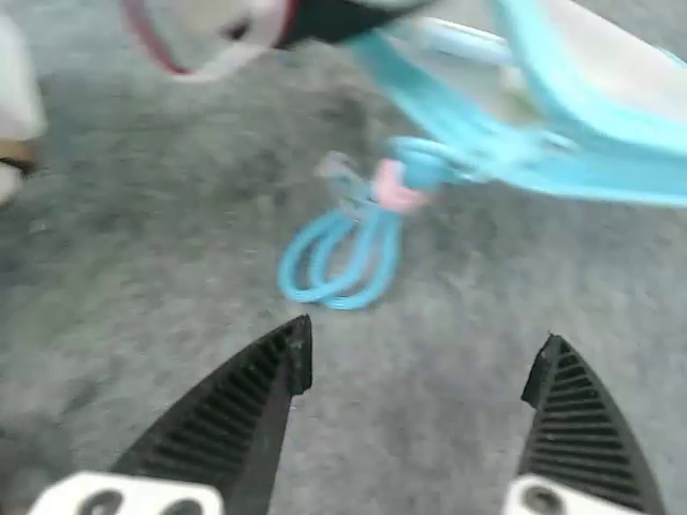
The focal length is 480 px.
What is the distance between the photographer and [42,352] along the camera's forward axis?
0.694ft

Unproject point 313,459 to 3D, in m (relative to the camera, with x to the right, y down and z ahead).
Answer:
(-0.019, 0.099, 0.239)

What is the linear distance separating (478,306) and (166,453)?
20.5cm

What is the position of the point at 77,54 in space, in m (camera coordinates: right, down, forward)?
(-0.123, -0.092, 0.217)

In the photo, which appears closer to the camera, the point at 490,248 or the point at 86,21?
the point at 86,21

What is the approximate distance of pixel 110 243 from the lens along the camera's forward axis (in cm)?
21.9

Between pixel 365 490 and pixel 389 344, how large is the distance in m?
0.07

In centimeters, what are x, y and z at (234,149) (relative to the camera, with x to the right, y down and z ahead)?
(-5.7, -5.2, 23.2)

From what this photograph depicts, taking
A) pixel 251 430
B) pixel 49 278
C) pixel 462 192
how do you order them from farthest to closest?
pixel 462 192 > pixel 49 278 > pixel 251 430

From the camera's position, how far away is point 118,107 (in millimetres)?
221

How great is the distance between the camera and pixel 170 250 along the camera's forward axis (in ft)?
0.74

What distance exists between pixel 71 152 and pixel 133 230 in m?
0.04

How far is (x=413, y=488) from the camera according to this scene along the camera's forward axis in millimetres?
251

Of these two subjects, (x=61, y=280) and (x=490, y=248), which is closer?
(x=61, y=280)

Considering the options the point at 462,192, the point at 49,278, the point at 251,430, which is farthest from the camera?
the point at 462,192

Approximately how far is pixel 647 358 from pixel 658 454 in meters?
0.06

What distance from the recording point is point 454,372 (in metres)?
0.26

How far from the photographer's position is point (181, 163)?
22.7 centimetres

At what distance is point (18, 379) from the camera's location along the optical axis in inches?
8.23

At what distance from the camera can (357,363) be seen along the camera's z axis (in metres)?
0.24

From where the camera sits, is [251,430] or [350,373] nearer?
[251,430]

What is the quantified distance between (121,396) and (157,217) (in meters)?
0.08

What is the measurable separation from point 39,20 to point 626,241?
0.33m
